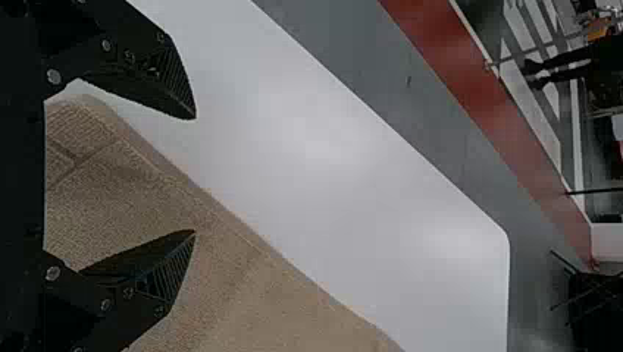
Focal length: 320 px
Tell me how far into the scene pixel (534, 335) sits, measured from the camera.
295 centimeters.
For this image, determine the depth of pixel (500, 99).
312 centimeters.
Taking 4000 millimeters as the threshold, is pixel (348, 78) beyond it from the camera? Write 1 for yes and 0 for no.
0
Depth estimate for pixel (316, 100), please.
35 centimeters.
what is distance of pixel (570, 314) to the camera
357 centimeters.
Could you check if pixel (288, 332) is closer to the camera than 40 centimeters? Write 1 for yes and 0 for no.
1
